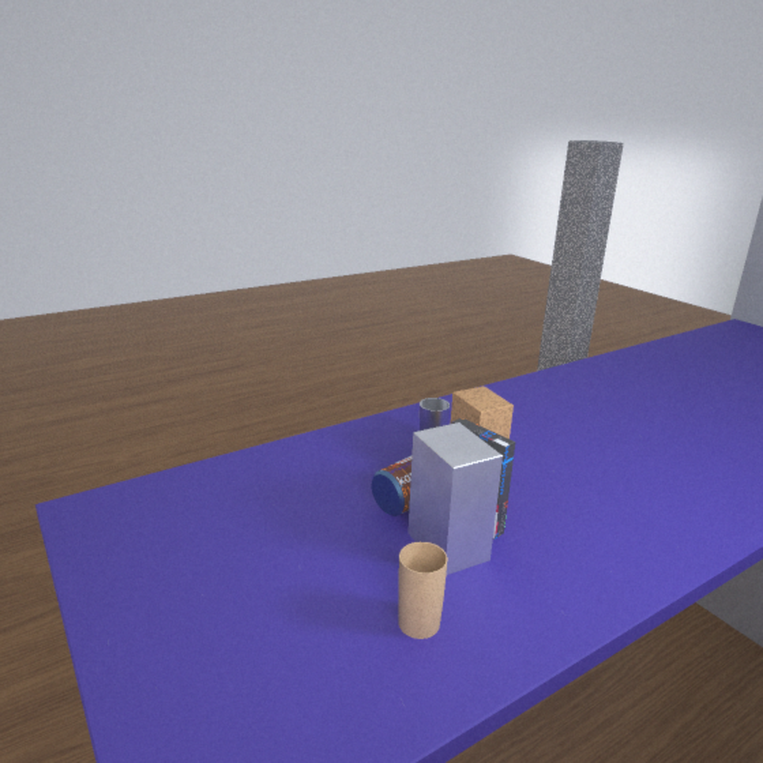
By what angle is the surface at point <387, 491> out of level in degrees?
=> 90 deg
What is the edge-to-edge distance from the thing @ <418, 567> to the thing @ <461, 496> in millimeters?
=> 58 millimetres
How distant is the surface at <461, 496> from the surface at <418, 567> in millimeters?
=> 93 millimetres
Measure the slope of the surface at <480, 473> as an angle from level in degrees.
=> 90 deg
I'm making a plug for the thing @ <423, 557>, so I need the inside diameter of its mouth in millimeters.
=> 48 millimetres
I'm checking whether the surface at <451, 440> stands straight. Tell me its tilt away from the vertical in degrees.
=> 90 deg
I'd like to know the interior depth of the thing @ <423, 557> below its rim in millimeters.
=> 87 millimetres
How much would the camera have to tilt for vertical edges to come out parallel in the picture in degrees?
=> 24 deg
